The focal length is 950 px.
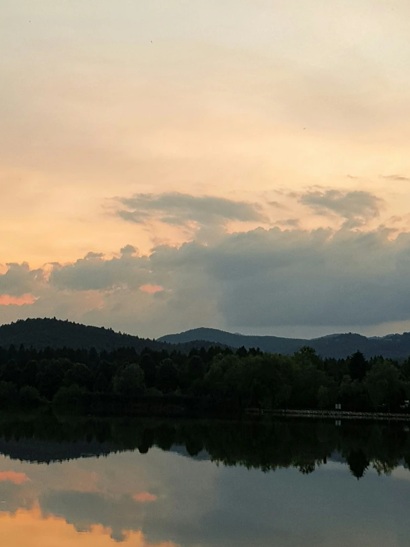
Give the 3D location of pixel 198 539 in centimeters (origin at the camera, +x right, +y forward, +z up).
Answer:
(-26, 3730, -1011)

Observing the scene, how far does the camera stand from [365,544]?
38626 mm

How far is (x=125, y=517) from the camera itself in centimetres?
4195

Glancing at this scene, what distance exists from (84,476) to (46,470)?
397 cm

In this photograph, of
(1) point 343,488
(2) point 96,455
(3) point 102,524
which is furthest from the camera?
(2) point 96,455

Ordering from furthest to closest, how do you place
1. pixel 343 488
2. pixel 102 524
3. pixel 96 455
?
1. pixel 96 455
2. pixel 343 488
3. pixel 102 524

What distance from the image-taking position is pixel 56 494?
1929 inches

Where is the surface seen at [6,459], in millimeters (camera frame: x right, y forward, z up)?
(-14024, 68184, -13140)

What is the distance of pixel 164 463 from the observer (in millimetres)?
70943

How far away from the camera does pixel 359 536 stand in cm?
4024

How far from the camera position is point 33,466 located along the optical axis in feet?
212

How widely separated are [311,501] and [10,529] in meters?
19.4

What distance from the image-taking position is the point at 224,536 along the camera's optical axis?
38283 millimetres

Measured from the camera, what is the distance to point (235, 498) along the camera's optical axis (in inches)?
2015

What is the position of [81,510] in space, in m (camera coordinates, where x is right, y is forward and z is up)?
(-5.56, 43.74, -10.62)

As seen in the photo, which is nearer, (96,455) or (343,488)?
(343,488)

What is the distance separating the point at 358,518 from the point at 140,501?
10.5 meters

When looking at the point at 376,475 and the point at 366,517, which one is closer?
the point at 366,517

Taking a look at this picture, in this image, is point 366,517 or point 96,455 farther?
point 96,455

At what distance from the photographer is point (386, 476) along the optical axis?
220ft

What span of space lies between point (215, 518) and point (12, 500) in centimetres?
978

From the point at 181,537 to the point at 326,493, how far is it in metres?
19.7

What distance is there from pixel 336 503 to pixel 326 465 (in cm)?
2329
